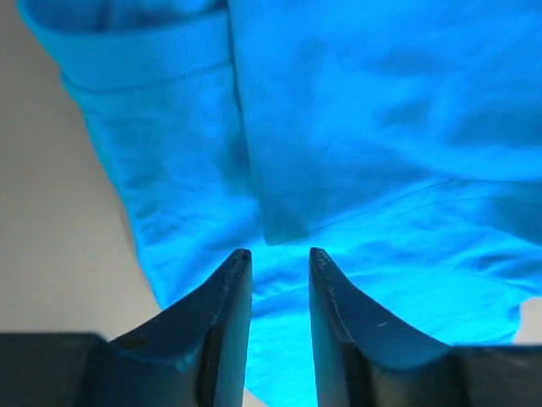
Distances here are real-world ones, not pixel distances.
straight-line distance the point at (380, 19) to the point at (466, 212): 9.6 centimeters
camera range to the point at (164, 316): 9.0 centimeters
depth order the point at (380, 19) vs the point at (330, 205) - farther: the point at (330, 205)
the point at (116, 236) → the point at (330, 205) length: 8.0 centimeters
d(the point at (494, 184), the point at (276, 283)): 9.9 centimeters
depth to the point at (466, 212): 18.6 centimeters
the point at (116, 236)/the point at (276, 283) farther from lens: the point at (276, 283)
